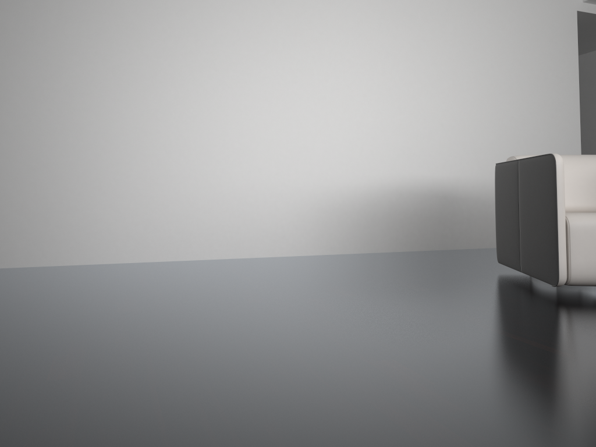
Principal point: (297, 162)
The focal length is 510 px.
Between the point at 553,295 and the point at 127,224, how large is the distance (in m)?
2.56

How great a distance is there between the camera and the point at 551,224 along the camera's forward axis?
236cm

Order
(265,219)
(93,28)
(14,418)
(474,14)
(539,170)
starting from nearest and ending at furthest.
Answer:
(14,418)
(539,170)
(93,28)
(265,219)
(474,14)

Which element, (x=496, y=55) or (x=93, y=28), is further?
(x=496, y=55)

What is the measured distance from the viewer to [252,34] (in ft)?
12.5

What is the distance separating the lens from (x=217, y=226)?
3.65m

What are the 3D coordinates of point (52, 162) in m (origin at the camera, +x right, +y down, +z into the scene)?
(-1.58, 0.00, 3.29)

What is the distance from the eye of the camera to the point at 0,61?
3.22 metres

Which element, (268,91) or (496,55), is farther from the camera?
(496,55)

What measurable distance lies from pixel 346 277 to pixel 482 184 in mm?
2142

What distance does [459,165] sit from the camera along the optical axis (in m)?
4.41

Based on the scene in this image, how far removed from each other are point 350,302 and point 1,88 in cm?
255

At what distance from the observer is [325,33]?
13.2ft

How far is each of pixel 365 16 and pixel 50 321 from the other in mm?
3244

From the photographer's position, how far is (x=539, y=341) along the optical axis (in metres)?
1.63

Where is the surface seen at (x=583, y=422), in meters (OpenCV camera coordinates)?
(0.59, 0.54, 1.05)

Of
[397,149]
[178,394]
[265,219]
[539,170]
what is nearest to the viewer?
[178,394]

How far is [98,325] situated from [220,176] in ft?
6.35

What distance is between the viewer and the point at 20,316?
1.93 m

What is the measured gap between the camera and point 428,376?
4.31ft

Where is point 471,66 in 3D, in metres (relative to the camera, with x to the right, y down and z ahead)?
(1.53, -0.85, 4.52)

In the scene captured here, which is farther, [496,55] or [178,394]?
[496,55]

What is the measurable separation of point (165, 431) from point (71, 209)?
2619mm
